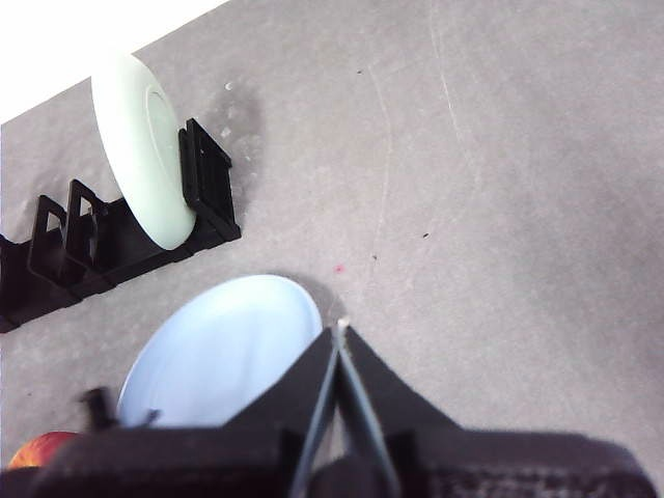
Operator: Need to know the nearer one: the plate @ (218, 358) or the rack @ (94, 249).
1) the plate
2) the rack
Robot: 1) the plate
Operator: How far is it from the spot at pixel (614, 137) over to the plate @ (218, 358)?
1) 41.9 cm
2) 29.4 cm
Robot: 1) 41.9 cm
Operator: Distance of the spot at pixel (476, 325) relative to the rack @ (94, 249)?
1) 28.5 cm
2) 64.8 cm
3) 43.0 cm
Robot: 3) 43.0 cm
